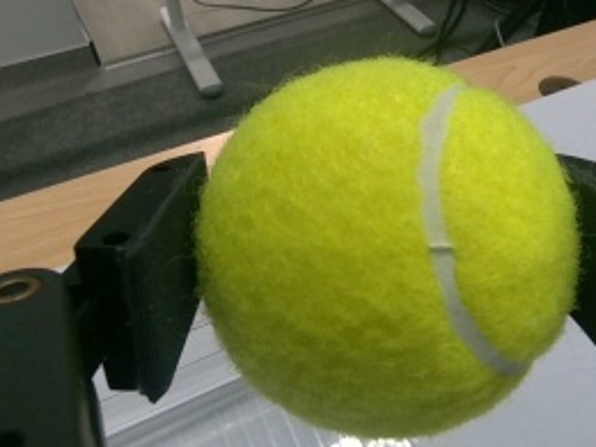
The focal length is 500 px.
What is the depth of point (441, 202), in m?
0.075
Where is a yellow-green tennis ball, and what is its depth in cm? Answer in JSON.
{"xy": [388, 248], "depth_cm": 7.4}
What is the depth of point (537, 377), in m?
0.271
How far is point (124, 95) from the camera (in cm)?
153.0
